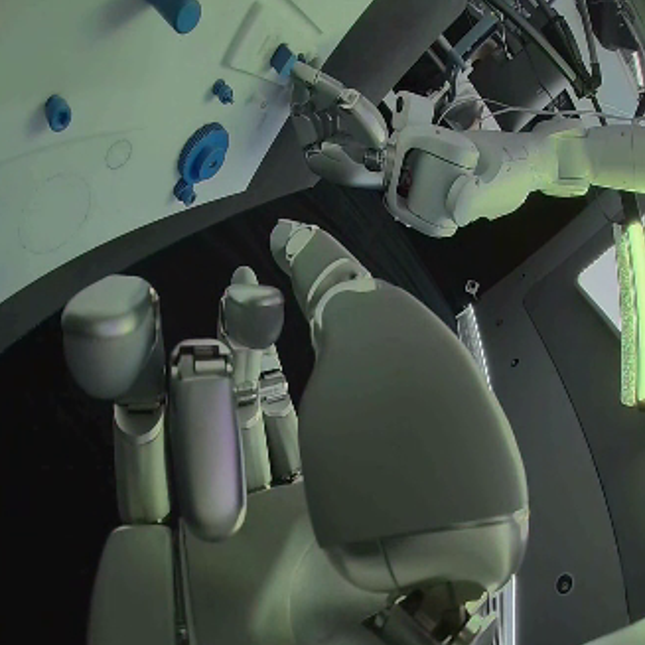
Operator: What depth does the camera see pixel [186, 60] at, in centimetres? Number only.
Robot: 14.8
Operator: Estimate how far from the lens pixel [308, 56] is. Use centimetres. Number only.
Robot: 25.9
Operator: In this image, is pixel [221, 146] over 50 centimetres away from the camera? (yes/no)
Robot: No
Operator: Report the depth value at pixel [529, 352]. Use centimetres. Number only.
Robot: 189.0
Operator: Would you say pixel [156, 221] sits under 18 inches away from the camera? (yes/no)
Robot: Yes
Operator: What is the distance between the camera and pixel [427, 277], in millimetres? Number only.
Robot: 2645
